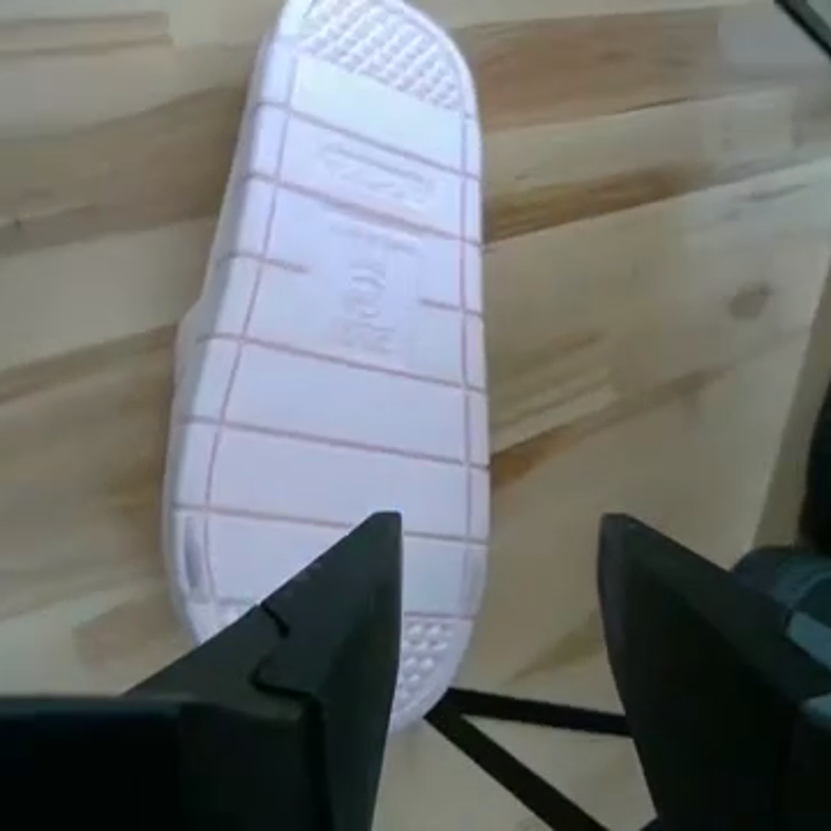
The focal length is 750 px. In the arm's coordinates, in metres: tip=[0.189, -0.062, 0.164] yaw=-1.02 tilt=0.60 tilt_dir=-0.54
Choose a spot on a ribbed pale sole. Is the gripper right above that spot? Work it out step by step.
Ribbed pale sole: pixel (338, 324)
Where the gripper would land: (258, 458)
Error right in the image ≈ 0.028 m
Error up in the image ≈ 0.039 m
Image right, in the arm's axes = (cos(yaw), sin(yaw)) = (cos(-1.02), sin(-1.02)) = (0.523, -0.852)
Image up, in the arm's axes = (-sin(yaw), cos(yaw)) = (0.852, 0.523)
Move = error right × image right + error up × image up = 0.028 × (0.523, -0.852) + 0.039 × (0.852, 0.523) = (0.048, -0.003) m
New position = tip + move = (0.189, -0.062) + (0.048, -0.003) = (0.237, -0.065) m
Length of the move = √(0.048² + (-0.003)²) = 0.048 m
Lined up (within 0.02 m)? 0.048 ≥ 0.02, so no
